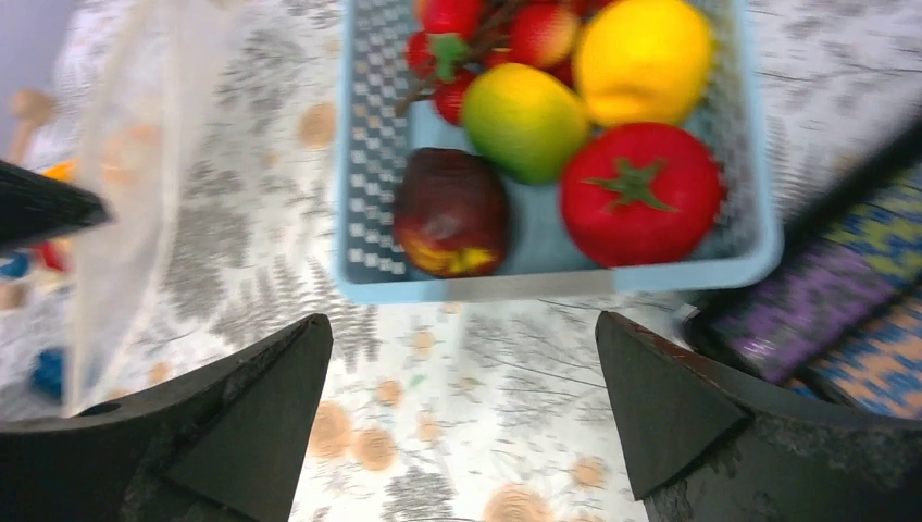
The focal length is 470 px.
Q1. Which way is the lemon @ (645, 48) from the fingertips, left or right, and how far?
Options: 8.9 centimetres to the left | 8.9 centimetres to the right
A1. 8.9 centimetres to the right

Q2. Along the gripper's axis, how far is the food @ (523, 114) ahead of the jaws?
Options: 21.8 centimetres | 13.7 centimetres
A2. 13.7 centimetres

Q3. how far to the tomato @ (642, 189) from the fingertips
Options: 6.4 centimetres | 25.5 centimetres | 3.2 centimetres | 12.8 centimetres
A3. 12.8 centimetres

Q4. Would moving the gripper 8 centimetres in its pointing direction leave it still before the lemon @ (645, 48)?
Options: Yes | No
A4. Yes

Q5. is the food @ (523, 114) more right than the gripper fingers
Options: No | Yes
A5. Yes

